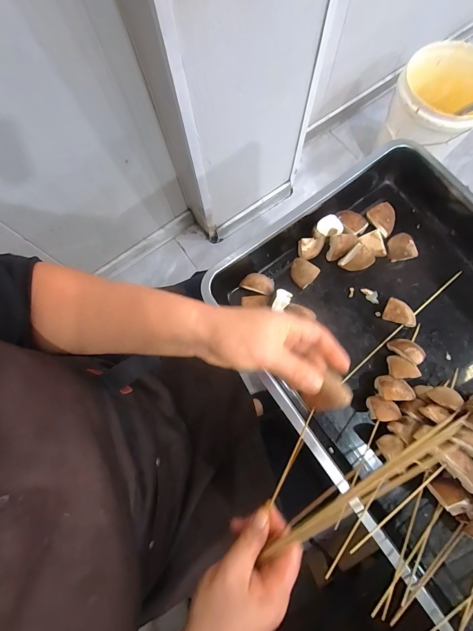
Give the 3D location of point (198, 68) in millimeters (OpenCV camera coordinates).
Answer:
(-72, -469, 582)

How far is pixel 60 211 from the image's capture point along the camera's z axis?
2.664ft

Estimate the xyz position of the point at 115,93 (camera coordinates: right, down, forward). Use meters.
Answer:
(-0.253, -0.464, 0.641)

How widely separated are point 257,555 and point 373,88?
5.341 feet

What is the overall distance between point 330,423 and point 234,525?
0.626ft

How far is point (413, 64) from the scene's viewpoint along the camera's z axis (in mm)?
1017

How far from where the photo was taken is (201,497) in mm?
443

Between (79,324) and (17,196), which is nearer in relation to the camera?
(79,324)

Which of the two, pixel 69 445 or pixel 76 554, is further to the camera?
pixel 69 445

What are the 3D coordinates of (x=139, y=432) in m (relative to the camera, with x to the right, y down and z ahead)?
(-0.123, 0.148, 0.389)

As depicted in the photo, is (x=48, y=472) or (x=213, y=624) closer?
(x=48, y=472)

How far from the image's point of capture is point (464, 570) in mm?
387

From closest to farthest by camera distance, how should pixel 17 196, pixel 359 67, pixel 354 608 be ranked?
pixel 354 608 → pixel 17 196 → pixel 359 67

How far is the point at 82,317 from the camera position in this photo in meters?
0.316

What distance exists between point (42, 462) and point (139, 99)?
749 millimetres

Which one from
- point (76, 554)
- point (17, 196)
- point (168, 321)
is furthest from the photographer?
point (17, 196)

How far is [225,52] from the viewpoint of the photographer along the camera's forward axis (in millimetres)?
588

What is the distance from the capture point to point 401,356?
1.389 ft

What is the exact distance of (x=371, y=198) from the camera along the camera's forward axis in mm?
515

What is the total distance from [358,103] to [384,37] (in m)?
0.247

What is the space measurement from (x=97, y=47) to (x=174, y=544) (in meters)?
0.796

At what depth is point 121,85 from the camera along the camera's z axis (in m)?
0.629

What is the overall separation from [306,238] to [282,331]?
0.227 meters
